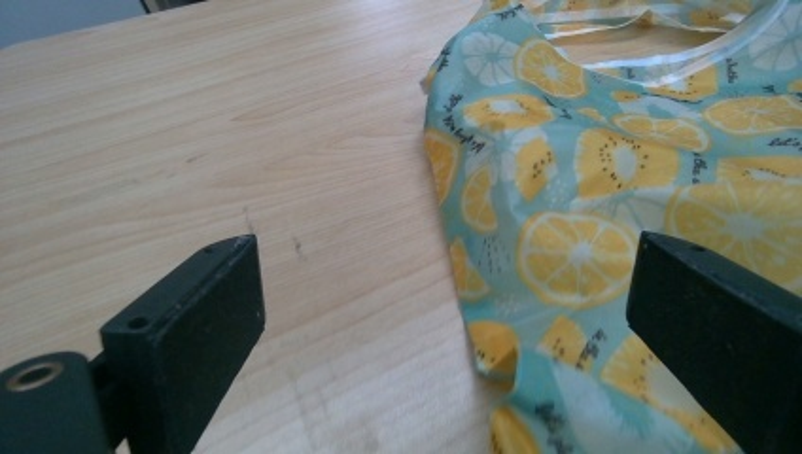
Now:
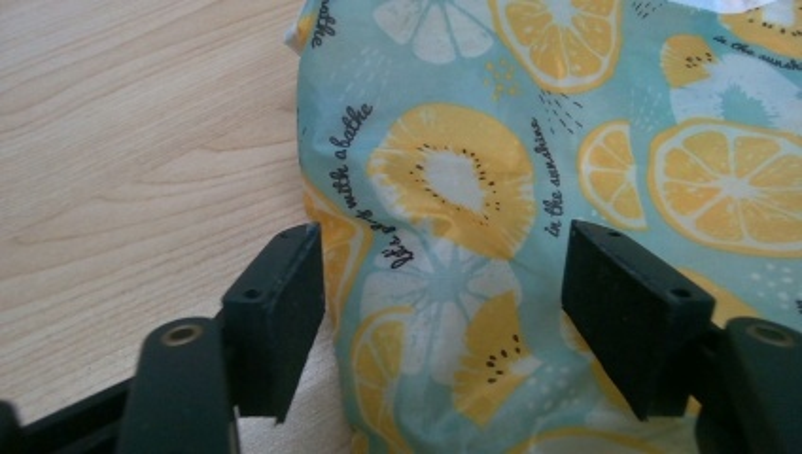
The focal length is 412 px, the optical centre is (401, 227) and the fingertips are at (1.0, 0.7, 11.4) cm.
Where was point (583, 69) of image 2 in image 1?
[567, 92]
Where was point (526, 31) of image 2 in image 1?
[533, 78]
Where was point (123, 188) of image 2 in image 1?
[320, 149]
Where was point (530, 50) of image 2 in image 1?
[537, 83]
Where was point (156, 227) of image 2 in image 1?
[337, 166]
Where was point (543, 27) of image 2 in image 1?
[542, 78]
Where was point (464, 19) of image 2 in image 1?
[500, 71]
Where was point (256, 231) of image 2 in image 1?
[391, 170]
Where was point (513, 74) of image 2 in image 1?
[531, 88]
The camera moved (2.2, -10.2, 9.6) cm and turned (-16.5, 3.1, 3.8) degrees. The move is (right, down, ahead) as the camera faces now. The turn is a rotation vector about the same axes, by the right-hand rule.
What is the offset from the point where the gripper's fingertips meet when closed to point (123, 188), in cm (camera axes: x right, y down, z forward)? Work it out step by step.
Match in image 1: (320, 149)
Lens distortion: small
Corrected for the turn = (320, 149) rotated by (16.5, -3.1, -3.8) degrees = (277, 20)
Parallax in y = 20 − 188 = -168 px
Pixels from centre = 20 − 227 = -207 px
Depth = (focal length × move down − pixels from centre × move ahead) ÷ parallax = (412 × (-10.2) − (-207) × 9.6) ÷ (-168) = (-4202.4 − (-1987.2)) ÷ (-168) = -2215.2 ÷ (-168) = 13.2 cm
Right of the camera = (x − centre x) × depth ÷ focal length = (123 − 401) × 13.2 ÷ 412 = -8.9 cm
Down from the camera = (y − centre y) × depth ÷ focal length = (188 − 227) × 13.2 ÷ 412 = -1.2 cm
Offset = (right, down, depth) − fingertips = (-8.9, -1.2, 13.2) − (1.0, 0.7, 11.4) = (-9.9, -1.9, 1.8) cm
Between the fingers? no
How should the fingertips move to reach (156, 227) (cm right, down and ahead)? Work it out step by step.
Match in image 1: (337, 166)
Lens distortion: small
Corrected for the turn = (337, 166) rotated by (16.5, -3.1, -3.8) degrees = (298, 40)
Parallax in y = 40 − 227 = -187 px
Pixels from centre = 40 − 227 = -187 px
Depth = (focal length × move down − pixels from centre × move ahead) ÷ parallax = (412 × (-10.2) − (-187) × 9.6) ÷ (-187) = (-4202.4 − (-1795.2)) ÷ (-187) = -2407.2 ÷ (-187) = 12.9 cm
Right of the camera = (x − centre x) × depth ÷ focal length = (156 − 401) × 12.9 ÷ 412 = -7.7 cm
Down from the camera = (y − centre y) × depth ÷ focal length = (227 − 227) × 12.9 ÷ 412 = 0.0 cm
Offset = (right, down, depth) − fingertips = (-7.7, 0.0, 12.9) − (1.0, 0.7, 11.4) = (-8.7, -0.7, 1.5) cm
Between the fingers? no
